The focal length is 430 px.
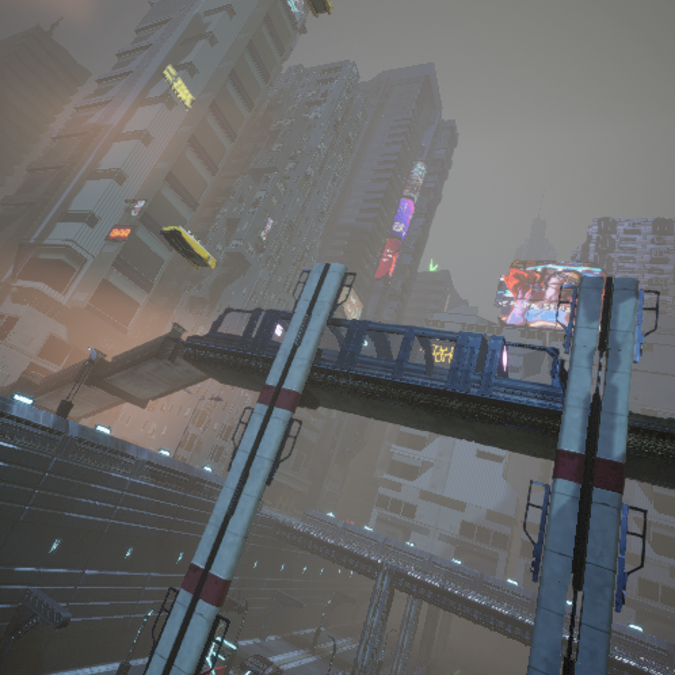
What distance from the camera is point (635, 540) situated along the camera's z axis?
2667 inches

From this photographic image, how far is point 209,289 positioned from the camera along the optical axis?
2500 inches

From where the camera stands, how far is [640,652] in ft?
142

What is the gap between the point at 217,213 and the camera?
217ft

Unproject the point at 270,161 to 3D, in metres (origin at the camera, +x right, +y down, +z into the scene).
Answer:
(-11.11, -28.71, 70.26)

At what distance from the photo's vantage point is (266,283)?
6324cm

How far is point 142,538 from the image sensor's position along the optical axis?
104 feet

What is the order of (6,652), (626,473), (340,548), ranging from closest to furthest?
(626,473) → (6,652) → (340,548)

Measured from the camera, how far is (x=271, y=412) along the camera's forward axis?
73.0 feet

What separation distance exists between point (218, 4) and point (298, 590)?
78216 mm

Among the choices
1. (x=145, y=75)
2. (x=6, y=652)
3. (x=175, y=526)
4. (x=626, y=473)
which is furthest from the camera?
(x=145, y=75)

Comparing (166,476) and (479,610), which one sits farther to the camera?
(479,610)

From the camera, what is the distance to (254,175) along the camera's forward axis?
7250 centimetres

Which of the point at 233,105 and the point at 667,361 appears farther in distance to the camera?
the point at 667,361

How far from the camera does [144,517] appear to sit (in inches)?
1231

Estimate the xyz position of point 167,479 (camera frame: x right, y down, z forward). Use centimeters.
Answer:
(-1325, 1093, 3332)

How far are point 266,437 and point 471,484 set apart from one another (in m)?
67.8

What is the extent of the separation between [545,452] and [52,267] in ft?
152

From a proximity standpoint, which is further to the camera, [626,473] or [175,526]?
[175,526]

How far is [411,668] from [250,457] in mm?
54277

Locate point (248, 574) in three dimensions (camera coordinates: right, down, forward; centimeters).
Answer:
(-919, 2413, 4429)

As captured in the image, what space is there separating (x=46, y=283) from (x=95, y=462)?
23.6 meters

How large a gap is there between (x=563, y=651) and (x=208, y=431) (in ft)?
145
